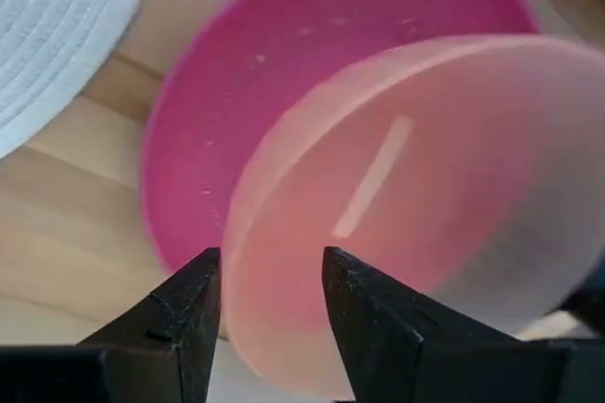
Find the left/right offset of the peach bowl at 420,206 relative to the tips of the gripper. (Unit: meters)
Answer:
Right by 0.080 meters.
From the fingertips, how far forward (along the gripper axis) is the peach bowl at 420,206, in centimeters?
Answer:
8.9 centimeters.
